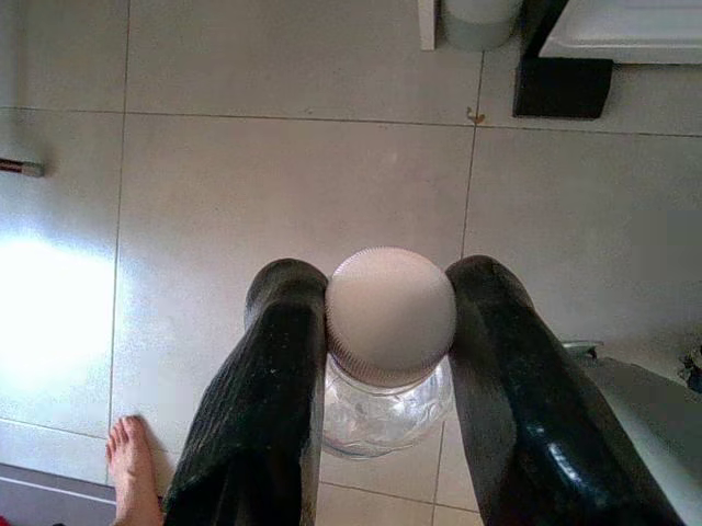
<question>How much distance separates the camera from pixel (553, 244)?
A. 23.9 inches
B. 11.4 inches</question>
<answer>A</answer>
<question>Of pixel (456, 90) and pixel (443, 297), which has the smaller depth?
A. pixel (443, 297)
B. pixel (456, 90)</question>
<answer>A</answer>
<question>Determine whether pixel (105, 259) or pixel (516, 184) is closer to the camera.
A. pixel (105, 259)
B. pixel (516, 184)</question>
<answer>B</answer>
